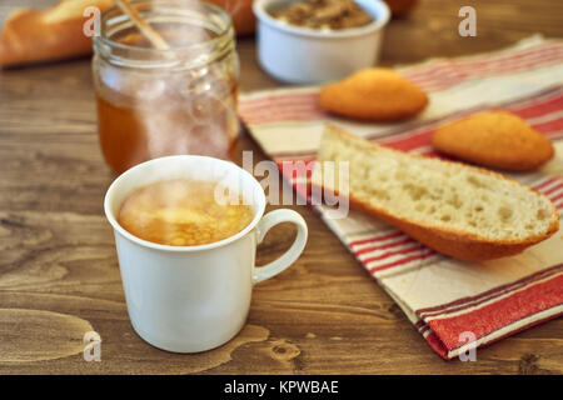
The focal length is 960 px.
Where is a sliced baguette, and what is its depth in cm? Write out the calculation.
Pixel: (441, 198)
Edge pixels: (318, 158), (548, 235)
Apparent span = sqrt((548 - 318)^2 + (235 - 158)^2) = 243 px
Physical span ≈ 13.5 cm
Depth = focal length * physical span / apparent span = 960 * 13.5 / 243 = 53.3 cm
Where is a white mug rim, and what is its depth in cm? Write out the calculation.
Pixel: (183, 249)
Edge pixels: (104, 209), (264, 208)
Apparent span = sqrt((264 - 104)^2 + (209 - 208)^2) = 160 px
Physical span ≈ 7.5 cm
Depth = focal length * physical span / apparent span = 960 * 7.5 / 160 = 45.0 cm
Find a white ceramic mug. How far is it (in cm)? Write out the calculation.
Pixel: (194, 273)
Edge pixels: (174, 350), (219, 160)
Apparent span = sqrt((219 - 174)^2 + (350 - 160)^2) = 195 px
Physical span ≈ 9.1 cm
Depth = focal length * physical span / apparent span = 960 * 9.1 / 195 = 44.8 cm
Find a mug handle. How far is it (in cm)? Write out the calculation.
Pixel: (292, 250)
Edge pixels: (260, 281), (292, 210)
Apparent span = sqrt((292 - 260)^2 + (281 - 210)^2) = 78 px
Physical span ≈ 3.8 cm
Depth = focal length * physical span / apparent span = 960 * 3.8 / 78 = 46.8 cm
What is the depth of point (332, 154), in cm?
58.5
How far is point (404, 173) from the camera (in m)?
0.561
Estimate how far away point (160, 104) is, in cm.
53.7
